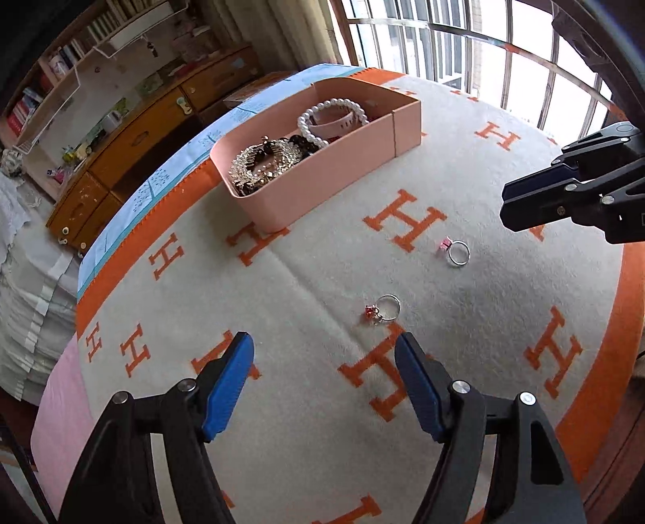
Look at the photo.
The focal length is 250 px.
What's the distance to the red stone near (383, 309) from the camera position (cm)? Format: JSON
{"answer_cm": 14.9}
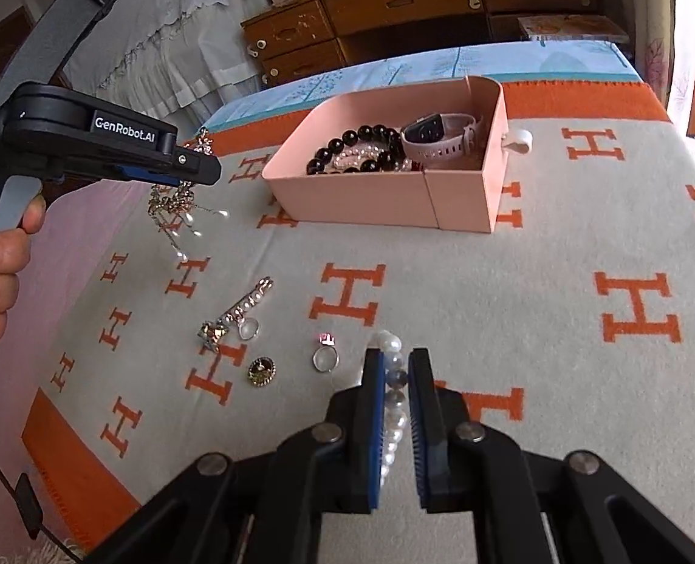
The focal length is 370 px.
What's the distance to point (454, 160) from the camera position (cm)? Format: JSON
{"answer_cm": 25.5}
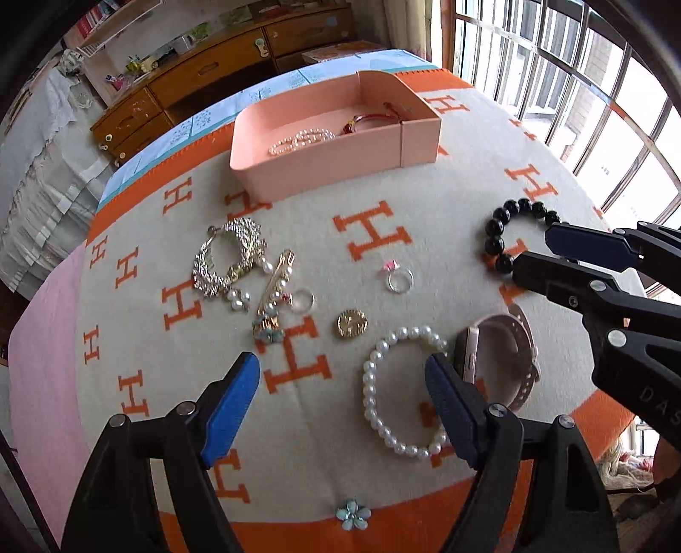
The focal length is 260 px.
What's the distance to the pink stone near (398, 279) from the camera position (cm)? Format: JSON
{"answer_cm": 17.5}
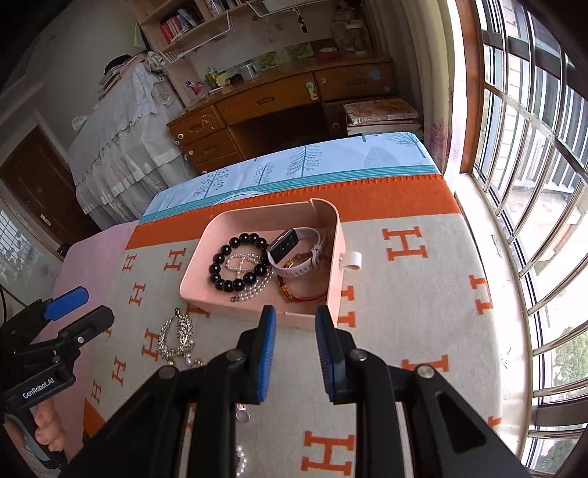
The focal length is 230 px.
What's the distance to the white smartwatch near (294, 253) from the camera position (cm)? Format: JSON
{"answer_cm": 26.8}
